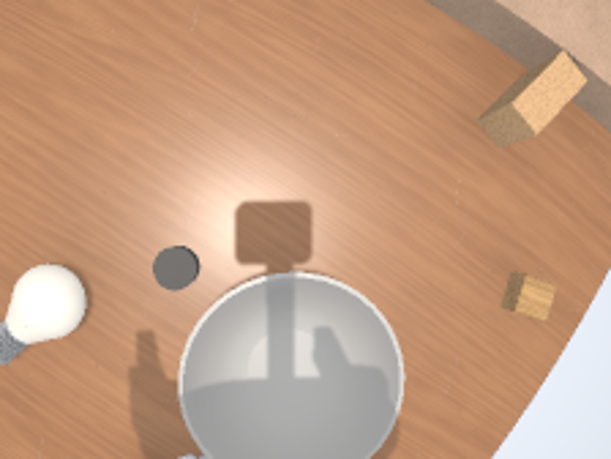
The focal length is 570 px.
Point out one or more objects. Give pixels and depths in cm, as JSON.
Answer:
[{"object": "cap", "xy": [175, 266], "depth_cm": 36.7}, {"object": "box", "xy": [533, 99], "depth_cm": 35.1}, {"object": "bulb", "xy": [36, 312], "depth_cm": 33.3}, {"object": "bowl", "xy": [290, 381], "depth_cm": 39.5}, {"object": "block", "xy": [527, 296], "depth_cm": 38.7}]

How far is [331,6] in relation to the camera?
404 millimetres

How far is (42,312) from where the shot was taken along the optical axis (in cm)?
33.4

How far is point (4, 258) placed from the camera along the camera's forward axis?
14.98 inches

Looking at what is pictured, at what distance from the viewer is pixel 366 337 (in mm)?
378

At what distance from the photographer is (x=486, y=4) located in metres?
0.366

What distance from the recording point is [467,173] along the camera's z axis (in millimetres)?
412

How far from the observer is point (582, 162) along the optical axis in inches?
16.58
